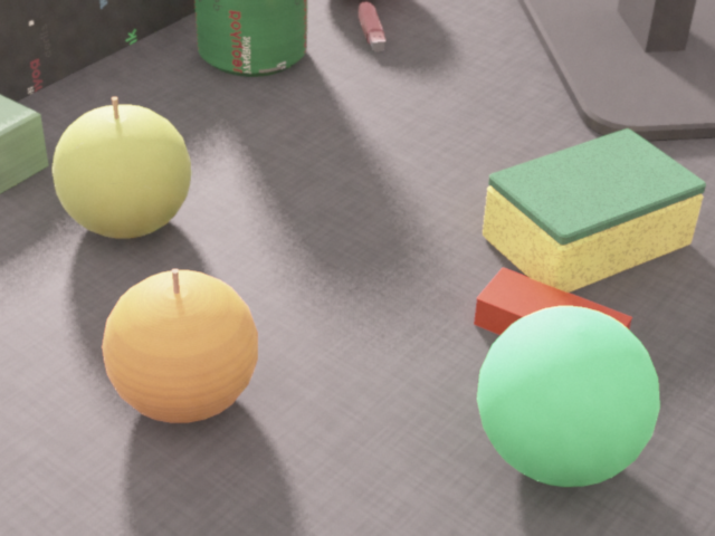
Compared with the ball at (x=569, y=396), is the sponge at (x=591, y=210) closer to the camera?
Nope
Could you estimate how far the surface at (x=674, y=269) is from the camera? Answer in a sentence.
The camera is 559 mm from the surface at (x=674, y=269).
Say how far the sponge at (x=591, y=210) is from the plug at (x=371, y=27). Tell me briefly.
Somewhere around 242 mm.
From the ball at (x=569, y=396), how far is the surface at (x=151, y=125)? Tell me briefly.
About 238 mm, straight-line.
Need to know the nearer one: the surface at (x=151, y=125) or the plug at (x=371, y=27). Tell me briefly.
The surface at (x=151, y=125), I think.
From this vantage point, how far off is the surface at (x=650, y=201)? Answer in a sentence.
The camera is 538 mm from the surface at (x=650, y=201).
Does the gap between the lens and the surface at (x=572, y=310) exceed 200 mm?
Yep
